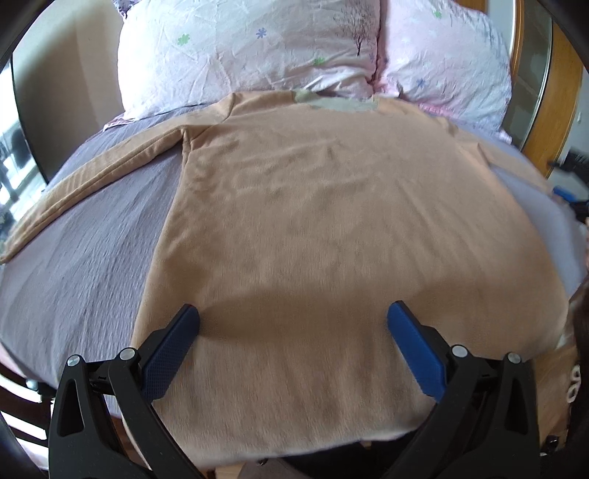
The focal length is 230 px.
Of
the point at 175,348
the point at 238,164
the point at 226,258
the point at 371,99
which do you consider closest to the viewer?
the point at 175,348

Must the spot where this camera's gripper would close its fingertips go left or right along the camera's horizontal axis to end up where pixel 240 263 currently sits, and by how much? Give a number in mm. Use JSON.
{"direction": "left", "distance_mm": 31}

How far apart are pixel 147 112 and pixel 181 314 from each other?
0.432 metres

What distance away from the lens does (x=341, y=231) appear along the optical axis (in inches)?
5.98

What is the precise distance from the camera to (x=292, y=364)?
3.83 inches

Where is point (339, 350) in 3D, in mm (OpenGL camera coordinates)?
(23, -55, -102)

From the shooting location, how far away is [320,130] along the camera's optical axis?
0.828ft

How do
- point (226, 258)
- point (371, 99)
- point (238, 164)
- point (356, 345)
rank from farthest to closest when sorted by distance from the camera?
point (371, 99)
point (238, 164)
point (226, 258)
point (356, 345)

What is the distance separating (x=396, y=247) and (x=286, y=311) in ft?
0.282

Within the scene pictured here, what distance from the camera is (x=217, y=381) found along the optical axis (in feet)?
0.292

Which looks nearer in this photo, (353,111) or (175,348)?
(175,348)

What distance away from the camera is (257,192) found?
175mm

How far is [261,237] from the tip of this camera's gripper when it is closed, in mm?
45

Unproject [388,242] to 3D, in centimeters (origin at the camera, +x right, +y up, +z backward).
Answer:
(6.5, -0.2, -14.7)

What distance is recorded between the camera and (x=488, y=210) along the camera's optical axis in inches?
6.94

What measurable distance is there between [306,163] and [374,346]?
16.4cm

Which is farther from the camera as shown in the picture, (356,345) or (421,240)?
(421,240)

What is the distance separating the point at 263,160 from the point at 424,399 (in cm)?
22.2

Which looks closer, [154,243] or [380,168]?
[154,243]

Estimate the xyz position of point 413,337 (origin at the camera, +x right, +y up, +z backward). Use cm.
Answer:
(5.0, -4.1, -7.9)

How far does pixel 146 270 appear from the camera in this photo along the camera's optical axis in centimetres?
13.0

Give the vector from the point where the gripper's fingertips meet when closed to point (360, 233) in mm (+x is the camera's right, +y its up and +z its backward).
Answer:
(46, 39, -21)

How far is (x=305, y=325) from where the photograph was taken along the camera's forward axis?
0.364 feet

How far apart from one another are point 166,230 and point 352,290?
12.8 cm

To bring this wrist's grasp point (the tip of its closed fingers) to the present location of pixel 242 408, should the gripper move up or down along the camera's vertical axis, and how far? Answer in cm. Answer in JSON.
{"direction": "down", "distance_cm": 4.3}

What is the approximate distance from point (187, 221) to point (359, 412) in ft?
0.517

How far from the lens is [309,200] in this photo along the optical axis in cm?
17.1
